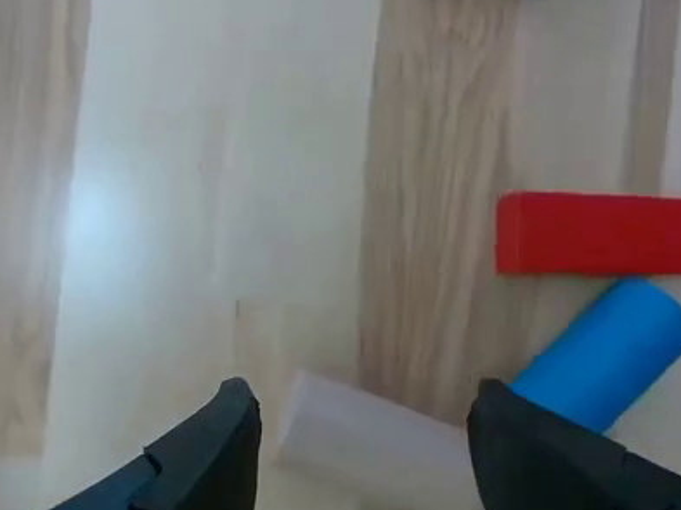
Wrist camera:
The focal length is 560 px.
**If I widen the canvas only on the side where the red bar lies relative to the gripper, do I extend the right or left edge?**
Right.

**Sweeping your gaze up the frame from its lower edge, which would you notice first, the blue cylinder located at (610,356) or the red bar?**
The blue cylinder.

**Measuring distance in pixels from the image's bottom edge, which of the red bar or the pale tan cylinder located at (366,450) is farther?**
The red bar.

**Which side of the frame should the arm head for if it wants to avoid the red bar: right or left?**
Left.

